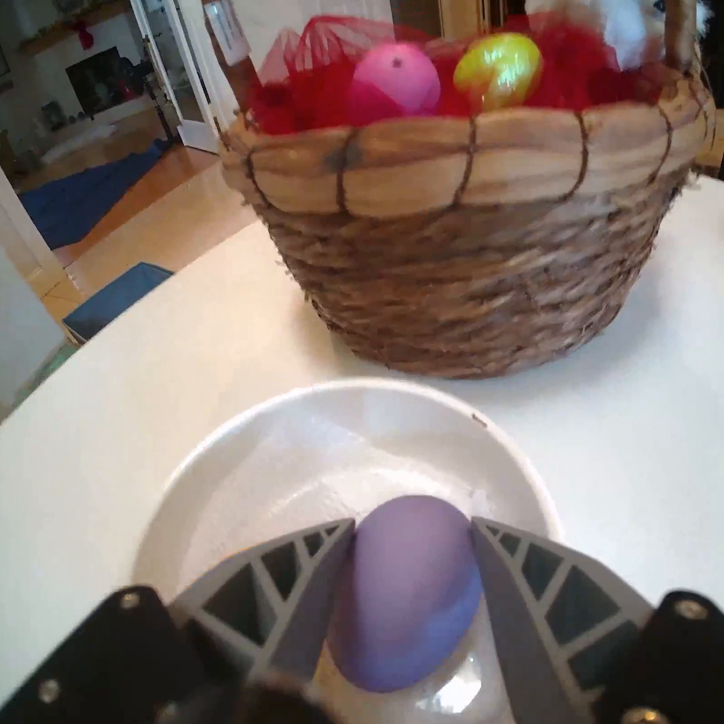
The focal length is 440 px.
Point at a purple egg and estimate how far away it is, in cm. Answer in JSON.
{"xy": [407, 589], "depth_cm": 11.4}
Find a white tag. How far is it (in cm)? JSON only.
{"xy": [225, 31], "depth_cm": 18.2}
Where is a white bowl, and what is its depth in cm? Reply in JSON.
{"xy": [211, 488], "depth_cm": 16.2}
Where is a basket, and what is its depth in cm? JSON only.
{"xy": [468, 255], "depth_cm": 16.3}
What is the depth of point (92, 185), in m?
3.052
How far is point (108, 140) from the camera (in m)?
3.736
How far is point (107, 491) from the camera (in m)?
0.215
